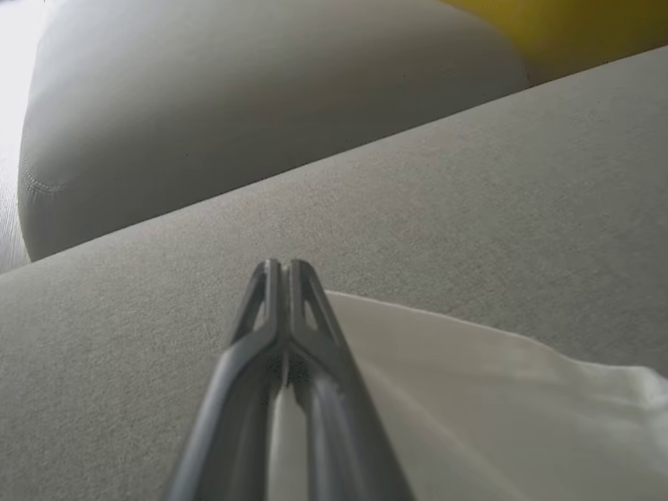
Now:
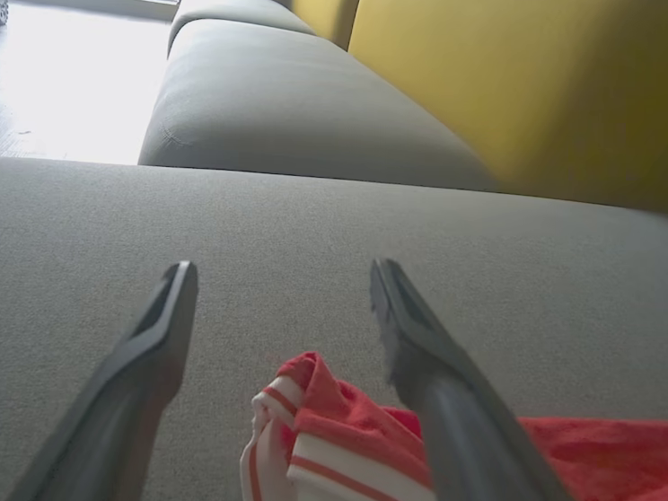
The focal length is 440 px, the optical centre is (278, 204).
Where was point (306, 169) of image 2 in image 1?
[248, 149]
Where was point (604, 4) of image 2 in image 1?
out of view
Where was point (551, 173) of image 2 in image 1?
[595, 9]
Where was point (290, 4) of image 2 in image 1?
out of view
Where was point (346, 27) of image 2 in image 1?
out of view
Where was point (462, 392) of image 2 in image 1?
on the gripper
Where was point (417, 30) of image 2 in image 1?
out of view
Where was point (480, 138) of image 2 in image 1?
out of view
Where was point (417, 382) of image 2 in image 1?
on the gripper
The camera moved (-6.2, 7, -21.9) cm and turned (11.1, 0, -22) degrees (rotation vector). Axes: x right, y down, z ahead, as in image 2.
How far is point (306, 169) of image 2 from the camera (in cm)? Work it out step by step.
Match in image 1: (248, 149)
Lens distortion: small
Corrected for the turn = (248, 149) rotated by (-11.1, 0, 22) degrees = (255, 225)
Disparity in y = 225 - 169 = 56 px
Pixels from centre = 225 - 204 = 21 px
Depth = (focal length × move down - pixels from centre × move ahead) / disparity = (440 × 7 - 21 × (-21.9)) / 56 = (3080 - (-459.9)) / 56 = 3539.9 / 56 = 63.2 cm
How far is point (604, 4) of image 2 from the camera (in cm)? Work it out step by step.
Match in image 1: out of view, so can't triangulate
Depth ≈ 60.2 cm
